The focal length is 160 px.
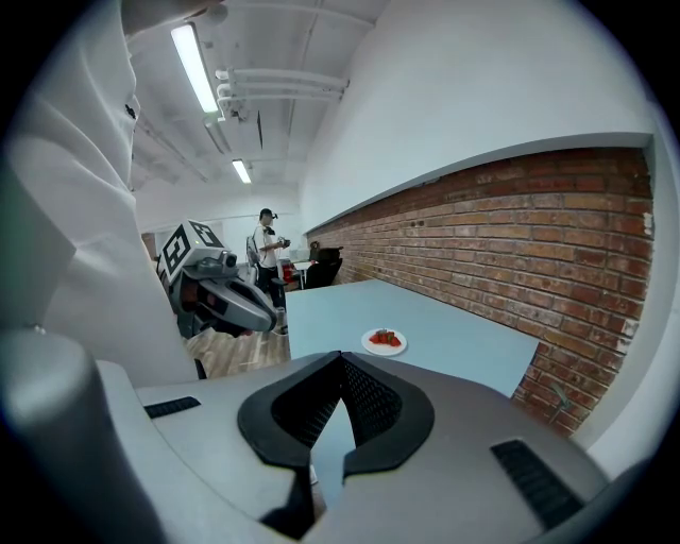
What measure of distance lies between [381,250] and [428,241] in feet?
1.603

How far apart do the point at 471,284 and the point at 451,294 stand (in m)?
0.131

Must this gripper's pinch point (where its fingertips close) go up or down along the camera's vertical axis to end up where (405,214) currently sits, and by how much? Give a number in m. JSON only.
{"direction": "up", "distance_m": 0.457}

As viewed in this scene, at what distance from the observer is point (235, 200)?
394.0 cm

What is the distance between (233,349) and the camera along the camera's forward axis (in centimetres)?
155.2

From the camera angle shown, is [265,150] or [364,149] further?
[265,150]

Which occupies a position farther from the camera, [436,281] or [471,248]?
[436,281]

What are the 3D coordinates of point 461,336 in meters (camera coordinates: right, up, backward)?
(0.442, -0.235, -0.498)

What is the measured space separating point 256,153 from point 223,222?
2.265m

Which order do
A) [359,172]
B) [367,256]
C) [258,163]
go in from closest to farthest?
[359,172] < [367,256] < [258,163]

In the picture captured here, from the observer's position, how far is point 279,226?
4.439m

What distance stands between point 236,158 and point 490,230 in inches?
168.49

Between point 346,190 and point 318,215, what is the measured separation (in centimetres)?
124.9

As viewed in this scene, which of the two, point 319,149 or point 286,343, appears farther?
point 319,149

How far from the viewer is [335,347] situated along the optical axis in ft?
1.729

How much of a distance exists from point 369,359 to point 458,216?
873 mm

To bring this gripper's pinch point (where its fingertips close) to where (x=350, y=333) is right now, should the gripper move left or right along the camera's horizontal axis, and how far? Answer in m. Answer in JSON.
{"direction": "right", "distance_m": 0.036}

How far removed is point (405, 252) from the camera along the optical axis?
3.510ft

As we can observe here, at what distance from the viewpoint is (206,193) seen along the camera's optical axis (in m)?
3.565

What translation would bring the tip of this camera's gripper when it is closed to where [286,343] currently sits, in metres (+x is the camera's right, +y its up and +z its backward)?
(-0.638, -0.756, -1.599)

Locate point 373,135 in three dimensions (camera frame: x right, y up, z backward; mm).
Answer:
(231, 1033, -980)

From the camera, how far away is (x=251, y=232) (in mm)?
4189

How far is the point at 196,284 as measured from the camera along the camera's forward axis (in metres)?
0.155

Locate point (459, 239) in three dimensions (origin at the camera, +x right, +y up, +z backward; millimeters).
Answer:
(579, 167, -689)

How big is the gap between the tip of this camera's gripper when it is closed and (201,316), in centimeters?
20.0

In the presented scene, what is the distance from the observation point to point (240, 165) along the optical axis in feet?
8.666

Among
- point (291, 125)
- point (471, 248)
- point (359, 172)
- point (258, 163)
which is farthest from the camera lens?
point (258, 163)
